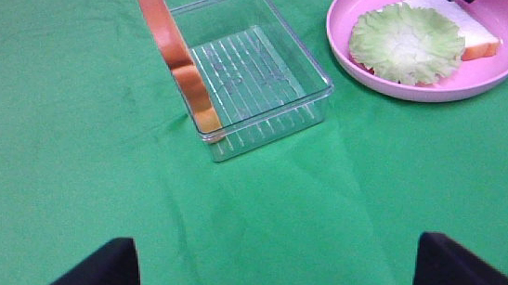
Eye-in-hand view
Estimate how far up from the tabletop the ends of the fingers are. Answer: About 23.8 cm.
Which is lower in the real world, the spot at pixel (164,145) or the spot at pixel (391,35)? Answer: The spot at pixel (164,145).
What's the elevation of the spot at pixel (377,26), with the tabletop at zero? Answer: About 3.3 cm.
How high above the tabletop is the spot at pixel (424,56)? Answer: About 2.7 cm.
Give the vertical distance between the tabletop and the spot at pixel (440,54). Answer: About 2.7 cm.
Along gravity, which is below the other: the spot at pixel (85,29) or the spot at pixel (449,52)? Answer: The spot at pixel (85,29).
